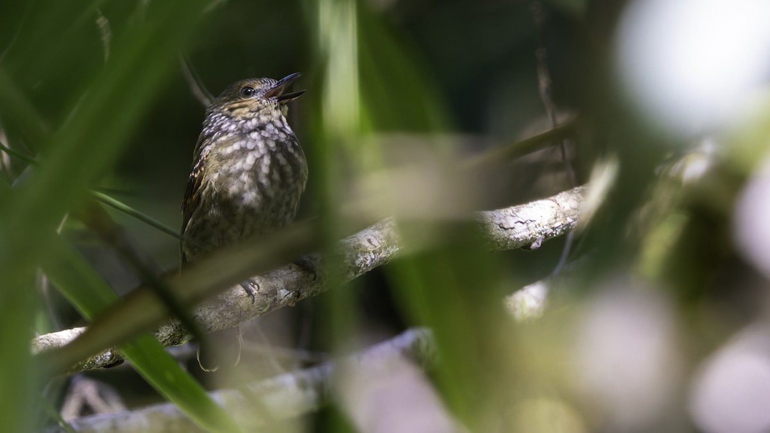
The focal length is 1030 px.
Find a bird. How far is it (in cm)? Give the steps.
Position in the image: (240, 183)
Edges: (203, 368), (263, 79)
Size in pixels = √((263 − 203)² + (368 − 79)²) = 295 px
Physical size ≈ 14.6 cm
Depth = focal length × physical size ÷ size in pixels = 1030 × 14.6 ÷ 295 = 51.0 cm
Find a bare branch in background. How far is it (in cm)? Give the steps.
Position in the image: (353, 267)
Edges: (37, 352), (580, 202)
Size in pixels = √((580 − 37)² + (352 − 202)²) = 563 px
Physical size ≈ 25.0 cm
Depth = focal length × physical size ÷ size in pixels = 1030 × 25.0 ÷ 563 = 45.7 cm
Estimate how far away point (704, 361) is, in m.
0.61
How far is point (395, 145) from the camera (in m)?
0.36
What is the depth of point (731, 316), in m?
0.62
